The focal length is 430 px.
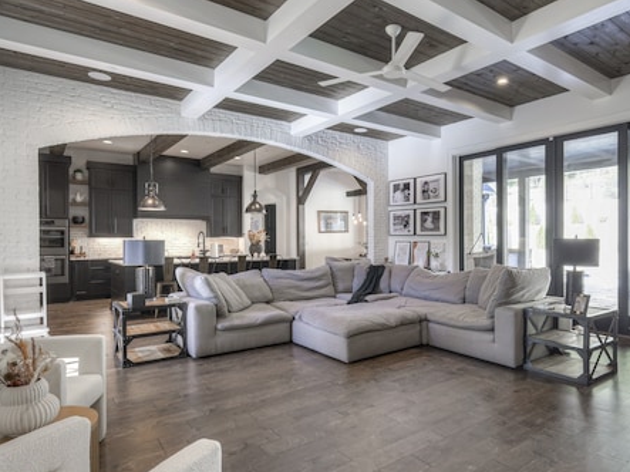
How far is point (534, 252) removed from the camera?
19.1ft

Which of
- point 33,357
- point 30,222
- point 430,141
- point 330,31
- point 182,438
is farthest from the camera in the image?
point 430,141

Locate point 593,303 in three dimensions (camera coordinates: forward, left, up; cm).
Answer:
(507, -353, -86)

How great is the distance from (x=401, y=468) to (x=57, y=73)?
5161 millimetres

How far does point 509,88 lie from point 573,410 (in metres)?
3.99

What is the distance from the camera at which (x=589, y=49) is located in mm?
4102

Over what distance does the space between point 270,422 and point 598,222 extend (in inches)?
183

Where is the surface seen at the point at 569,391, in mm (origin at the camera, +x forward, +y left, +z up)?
(3233, -2047, -1251)

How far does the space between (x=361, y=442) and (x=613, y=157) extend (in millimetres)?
4735

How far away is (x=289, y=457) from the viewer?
2477 mm

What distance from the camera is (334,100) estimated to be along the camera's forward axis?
5.78 m

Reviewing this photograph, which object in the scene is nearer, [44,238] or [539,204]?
[539,204]

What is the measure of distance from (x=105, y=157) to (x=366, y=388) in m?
8.61

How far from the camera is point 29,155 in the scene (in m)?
4.98

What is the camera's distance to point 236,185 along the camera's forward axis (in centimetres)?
1101

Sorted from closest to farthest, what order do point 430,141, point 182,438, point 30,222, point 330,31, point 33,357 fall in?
point 33,357 → point 182,438 → point 330,31 → point 30,222 → point 430,141

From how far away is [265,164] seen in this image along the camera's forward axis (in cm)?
1073

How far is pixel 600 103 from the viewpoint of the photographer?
499 centimetres

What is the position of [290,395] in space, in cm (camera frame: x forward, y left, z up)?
(342, 18, -126)

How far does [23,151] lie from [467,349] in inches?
201

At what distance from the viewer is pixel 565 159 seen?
17.8 ft

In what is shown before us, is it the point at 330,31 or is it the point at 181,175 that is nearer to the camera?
the point at 330,31

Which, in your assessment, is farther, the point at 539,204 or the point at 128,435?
the point at 539,204
